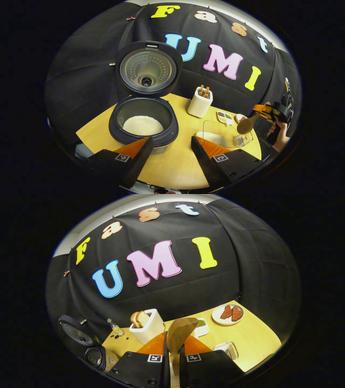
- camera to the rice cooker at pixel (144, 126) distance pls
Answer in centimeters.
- That's 32 cm.
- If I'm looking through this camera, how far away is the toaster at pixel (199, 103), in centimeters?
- 50 cm or so.
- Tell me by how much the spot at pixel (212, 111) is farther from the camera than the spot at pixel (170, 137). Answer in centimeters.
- The gap is 45 cm.
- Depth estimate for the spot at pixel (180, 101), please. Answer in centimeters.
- 69 cm or so.
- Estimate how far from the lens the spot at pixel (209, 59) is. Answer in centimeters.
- I'd say 63 cm.
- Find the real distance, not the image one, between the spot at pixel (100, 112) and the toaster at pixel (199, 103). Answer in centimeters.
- It's about 98 cm.
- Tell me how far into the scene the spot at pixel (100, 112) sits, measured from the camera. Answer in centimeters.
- It's 68 cm away.
